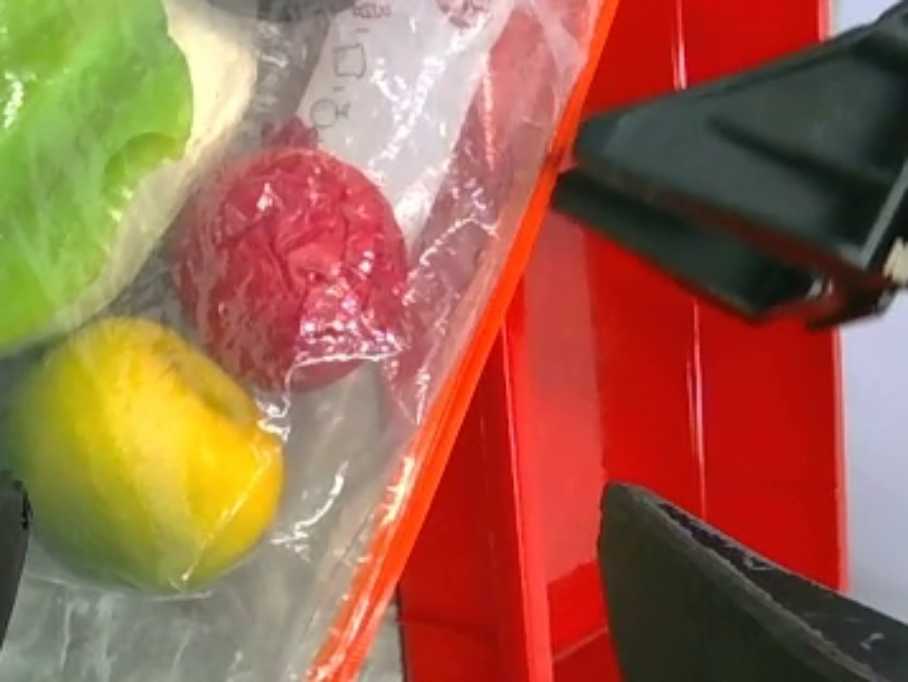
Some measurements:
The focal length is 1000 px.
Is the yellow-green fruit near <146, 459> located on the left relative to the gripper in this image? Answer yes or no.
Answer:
yes
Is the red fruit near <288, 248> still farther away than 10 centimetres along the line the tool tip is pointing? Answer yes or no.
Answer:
no
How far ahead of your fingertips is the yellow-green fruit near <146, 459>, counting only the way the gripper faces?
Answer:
1.5 inches
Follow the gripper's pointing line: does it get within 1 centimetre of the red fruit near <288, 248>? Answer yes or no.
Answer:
no
